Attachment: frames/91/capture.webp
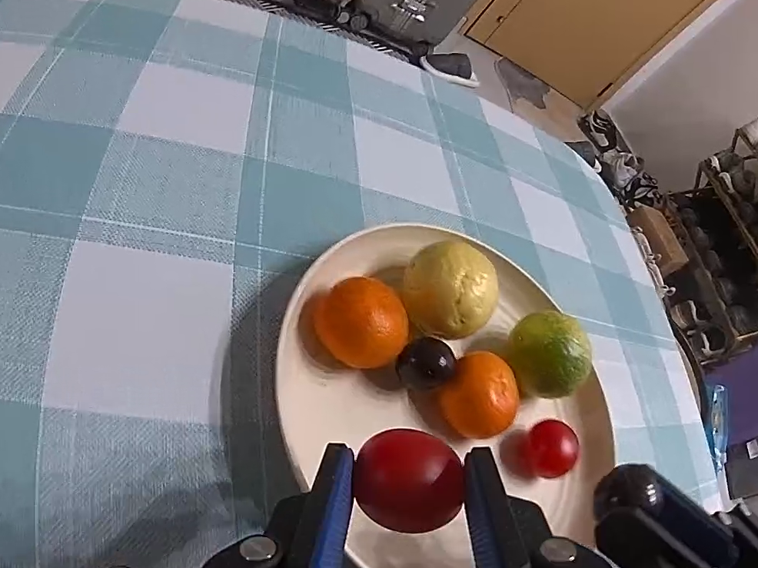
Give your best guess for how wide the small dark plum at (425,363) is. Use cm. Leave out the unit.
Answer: 2.8
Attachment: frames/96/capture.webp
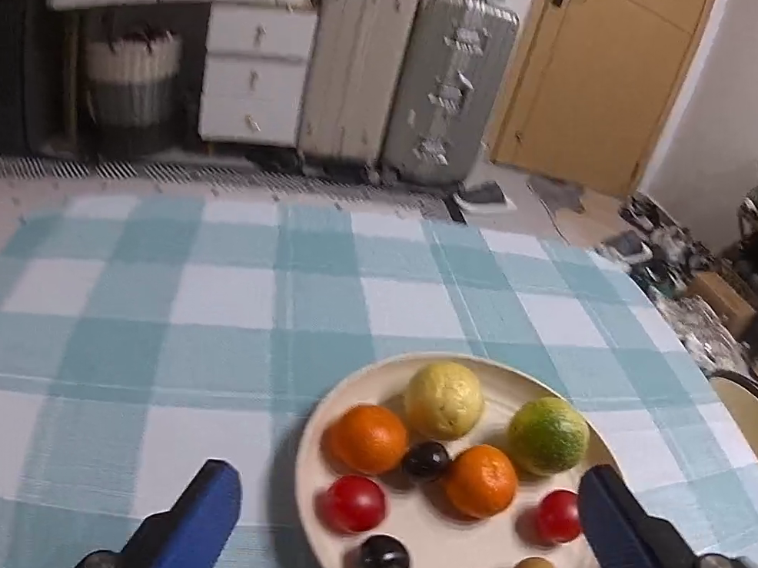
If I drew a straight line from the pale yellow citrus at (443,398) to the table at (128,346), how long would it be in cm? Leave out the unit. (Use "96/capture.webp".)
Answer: 23.0
